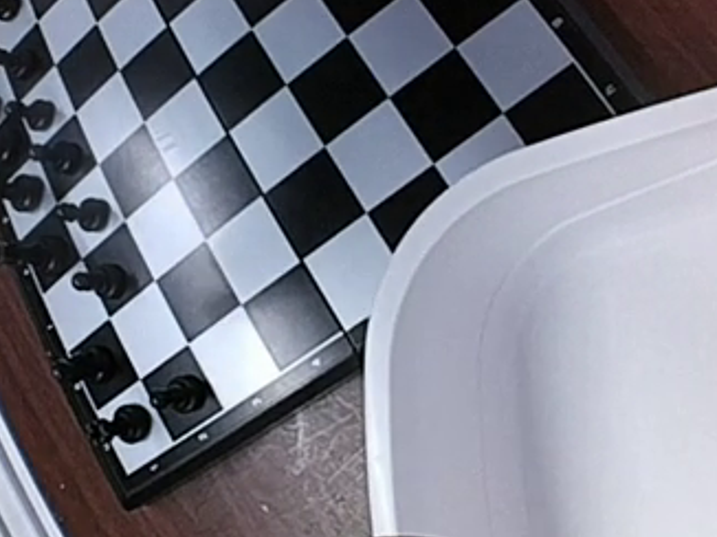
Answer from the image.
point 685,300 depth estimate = 25.0 centimetres
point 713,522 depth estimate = 24.4 centimetres
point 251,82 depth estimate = 29.8 centimetres
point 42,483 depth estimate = 36.2 centimetres
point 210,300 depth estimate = 30.4 centimetres
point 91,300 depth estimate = 32.8 centimetres
